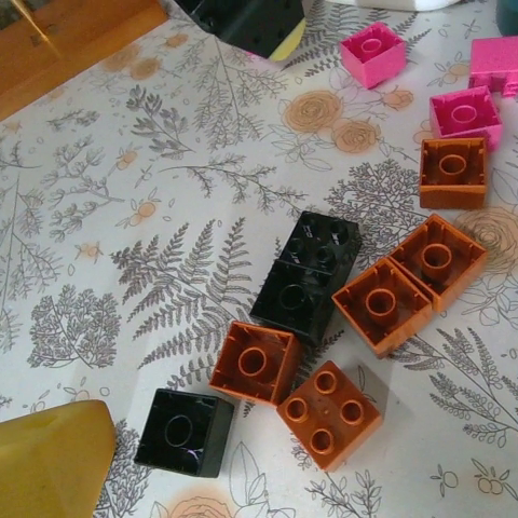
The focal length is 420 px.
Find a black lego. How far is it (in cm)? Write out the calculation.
Position in the image: (185, 433)
Edge pixels: (146, 423), (225, 441)
Apparent span = √((225 - 146)² + (441 - 423)²) = 81 px
Physical span ≈ 3.5 cm
Distance = focal length · physical span / apparent span = 420 · 3.5 / 81 = 18.1 cm
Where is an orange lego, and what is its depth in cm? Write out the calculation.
Position in the image: (330, 412)
Edge pixels: (301, 442), (359, 388)
Apparent span = √((359 - 301)² + (442 - 388)²) = 79 px
Physical span ≈ 3.1 cm
Distance = focal length · physical span / apparent span = 420 · 3.1 / 79 = 16.5 cm
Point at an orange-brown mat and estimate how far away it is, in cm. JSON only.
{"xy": [51, 55], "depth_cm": 38.2}
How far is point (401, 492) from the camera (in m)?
0.168
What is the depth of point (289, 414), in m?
0.172
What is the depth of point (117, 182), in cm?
29.9
